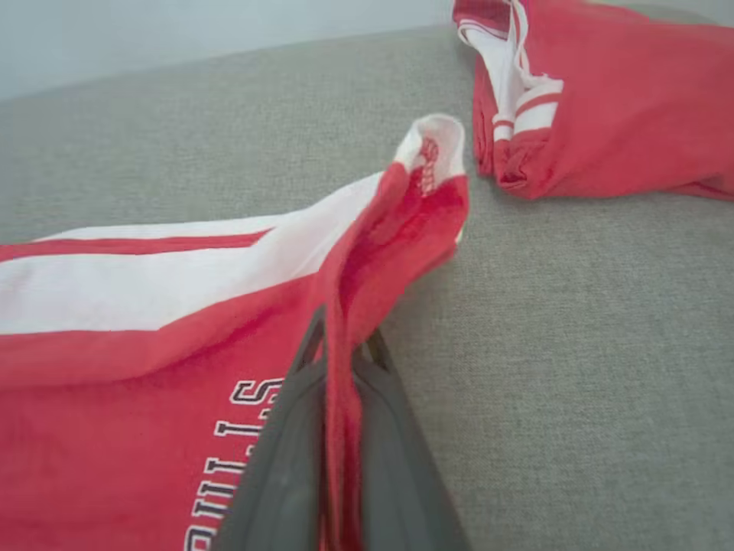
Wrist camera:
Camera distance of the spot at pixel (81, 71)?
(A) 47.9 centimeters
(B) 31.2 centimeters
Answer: A
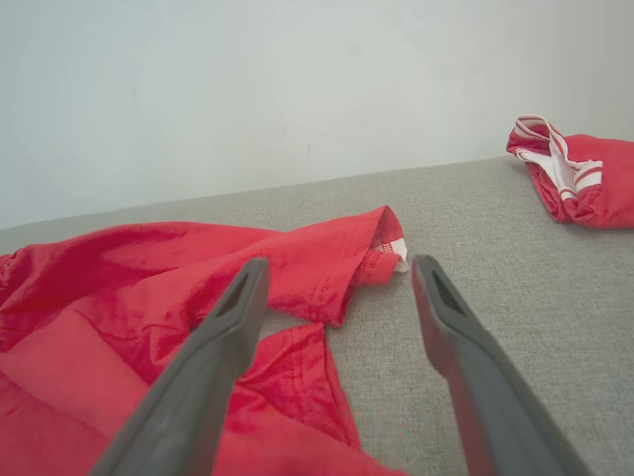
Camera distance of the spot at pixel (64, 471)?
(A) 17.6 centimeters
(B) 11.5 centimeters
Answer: A
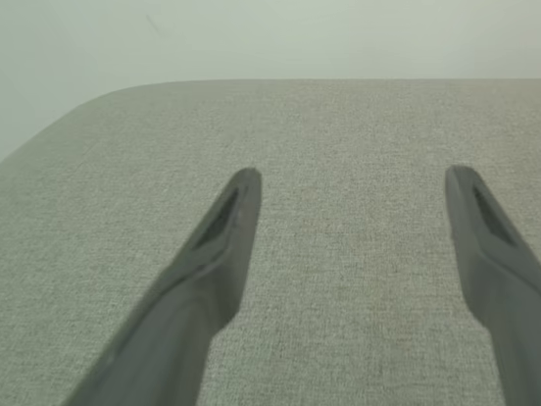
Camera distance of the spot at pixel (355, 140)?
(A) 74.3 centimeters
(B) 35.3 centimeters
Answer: B
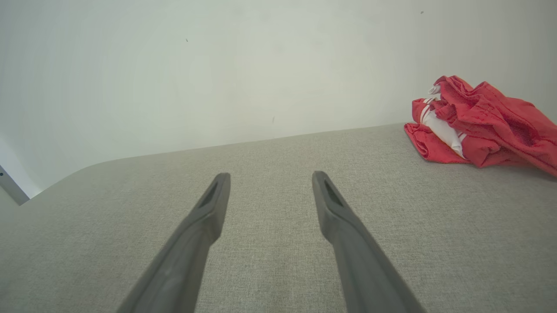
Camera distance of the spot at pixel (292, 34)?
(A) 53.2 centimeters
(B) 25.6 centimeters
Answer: A
